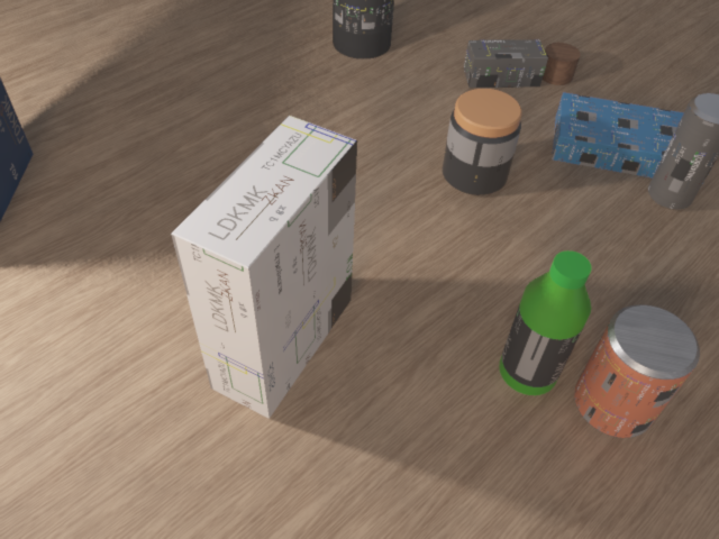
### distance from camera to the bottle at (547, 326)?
approximately 22.3 inches

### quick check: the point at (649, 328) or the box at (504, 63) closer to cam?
the point at (649, 328)

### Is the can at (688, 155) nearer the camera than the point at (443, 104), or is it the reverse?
the can at (688, 155)

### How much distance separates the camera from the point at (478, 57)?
approximately 36.6 inches

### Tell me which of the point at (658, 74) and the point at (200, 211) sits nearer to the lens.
the point at (200, 211)

